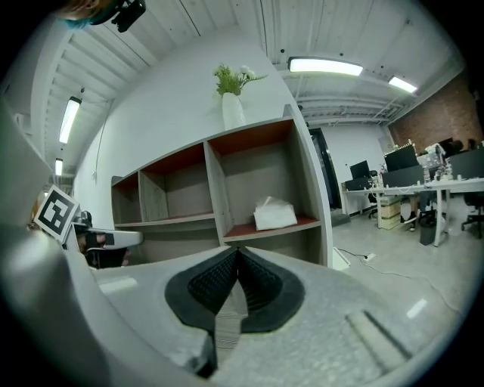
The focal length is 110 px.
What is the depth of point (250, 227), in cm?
32.7
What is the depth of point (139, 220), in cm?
50.9
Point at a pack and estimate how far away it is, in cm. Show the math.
Location: (274, 213)
Edge pixels: (253, 215), (294, 209)
Size in pixels = √((294 − 253)² + (215 − 209)²) = 41 px
Real size ≈ 10.2 cm
Distance from the camera = focal length × real size / size in pixels = 110 × 10.2 / 41 = 27.4 cm
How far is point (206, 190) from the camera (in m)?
0.435
